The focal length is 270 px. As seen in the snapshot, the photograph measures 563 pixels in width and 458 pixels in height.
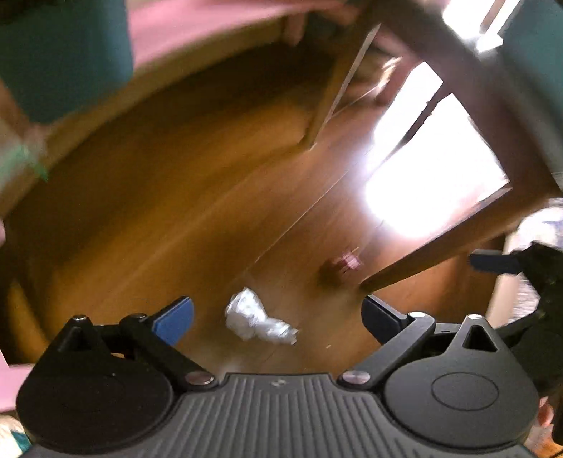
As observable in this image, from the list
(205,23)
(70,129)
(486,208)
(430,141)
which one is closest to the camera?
(486,208)

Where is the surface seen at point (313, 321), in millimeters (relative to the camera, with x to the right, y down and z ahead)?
(61, 172, 480)

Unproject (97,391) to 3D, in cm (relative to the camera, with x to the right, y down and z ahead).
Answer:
(-4.4, 3.8, 4.3)

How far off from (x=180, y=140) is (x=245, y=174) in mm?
183

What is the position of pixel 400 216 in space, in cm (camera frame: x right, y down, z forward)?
(28.9, -3.0, 60.4)

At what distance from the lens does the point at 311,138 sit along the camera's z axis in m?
0.609

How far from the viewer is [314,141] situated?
613mm

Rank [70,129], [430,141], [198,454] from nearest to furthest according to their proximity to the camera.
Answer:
[198,454] → [70,129] → [430,141]

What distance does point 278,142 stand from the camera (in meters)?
0.620

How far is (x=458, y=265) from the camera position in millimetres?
578

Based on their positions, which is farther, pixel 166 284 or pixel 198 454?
pixel 166 284

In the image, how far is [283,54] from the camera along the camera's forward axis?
2.544 ft

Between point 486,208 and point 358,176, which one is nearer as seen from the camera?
point 486,208

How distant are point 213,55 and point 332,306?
762 mm

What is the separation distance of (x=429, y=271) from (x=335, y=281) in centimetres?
24.6

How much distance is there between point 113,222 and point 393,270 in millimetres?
552

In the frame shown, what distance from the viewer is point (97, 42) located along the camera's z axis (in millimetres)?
212

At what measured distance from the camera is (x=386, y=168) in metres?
0.652

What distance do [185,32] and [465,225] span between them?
1.858ft

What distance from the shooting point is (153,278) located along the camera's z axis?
458 millimetres

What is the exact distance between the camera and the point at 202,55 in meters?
0.643

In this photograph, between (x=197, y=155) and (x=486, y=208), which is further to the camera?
(x=197, y=155)

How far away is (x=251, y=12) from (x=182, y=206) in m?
0.466
